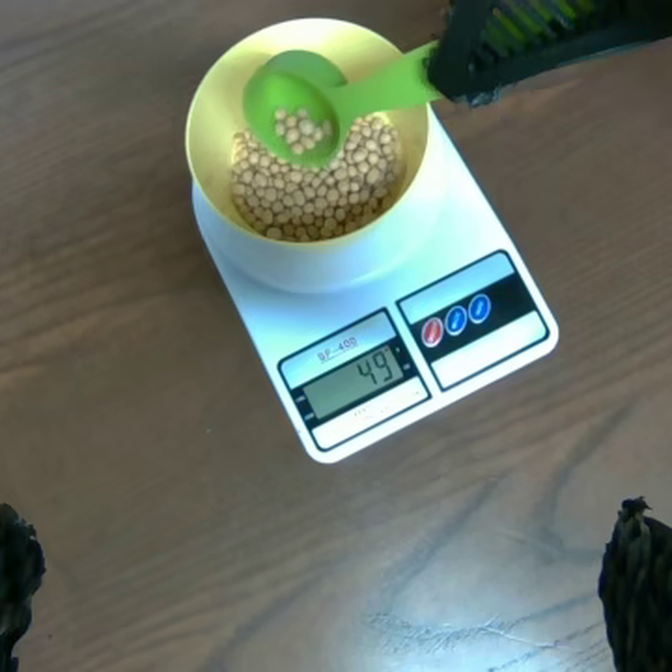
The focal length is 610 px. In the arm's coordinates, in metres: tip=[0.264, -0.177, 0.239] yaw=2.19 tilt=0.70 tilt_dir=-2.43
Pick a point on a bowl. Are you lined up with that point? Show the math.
Bowl: pixel (331, 264)
Spot straight below the gripper: (357, 502)
Error right in the picture ≈ -0.011 m
Error up in the picture ≈ 0.119 m
Picture right, in the arm's axes = (cos(yaw), sin(yaw)) = (cos(2.19), sin(2.19)) = (-0.580, 0.814)
Picture up, in the arm's axes = (-sin(yaw), cos(yaw)) = (-0.814, -0.580)
Move = error right · picture right + error up · picture up = -0.011 · (-0.580, 0.814) + 0.119 · (-0.814, -0.580) = (-0.090, -0.078) m
New position = tip + move = (0.264, -0.177) + (-0.090, -0.078) = (0.174, -0.255) m
Length of the move = √((-0.090)² + (-0.078)²) = 0.119 m
Lined up (within 0.02 m)? 0.119 ≥ 0.02, so no
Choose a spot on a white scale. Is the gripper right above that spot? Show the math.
White scale: pixel (378, 351)
Spot straight below the gripper: (357, 502)
Error right in the picture ≈ 0.012 m
Error up in the picture ≈ 0.080 m
Picture right, in the arm's axes = (cos(yaw), sin(yaw)) = (cos(2.19), sin(2.19)) = (-0.580, 0.814)
Picture up, in the arm's axes = (-sin(yaw), cos(yaw)) = (-0.814, -0.580)
Move = error right · picture right + error up · picture up = 0.012 · (-0.580, 0.814) + 0.080 · (-0.814, -0.580) = (-0.072, -0.037) m
New position = tip + move = (0.264, -0.177) + (-0.072, -0.037) = (0.192, -0.214) m
Length of the move = √((-0.072)² + (-0.037)²) = 0.081 m
Lined up (within 0.02 m)? 0.081 ≥ 0.02, so no
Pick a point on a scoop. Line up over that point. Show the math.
Scoop: pixel (297, 81)
Spot straight below the gripper: (357, 502)
Error right in the picture ≈ -0.019 m
Error up in the picture ≈ 0.162 m
Picture right, in the arm's axes = (cos(yaw), sin(yaw)) = (cos(2.19), sin(2.19)) = (-0.580, 0.814)
Picture up, in the arm's axes = (-sin(yaw), cos(yaw)) = (-0.814, -0.580)
Move = error right · picture right + error up · picture up = -0.019 · (-0.580, 0.814) + 0.162 · (-0.814, -0.580) = (-0.121, -0.109) m
New position = tip + move = (0.264, -0.177) + (-0.121, -0.109) = (0.143, -0.286) m
Length of the move = √((-0.121)² + (-0.109)²) = 0.163 m
Lined up before moving (within 0.02 m)? 0.163 ≥ 0.02, so no
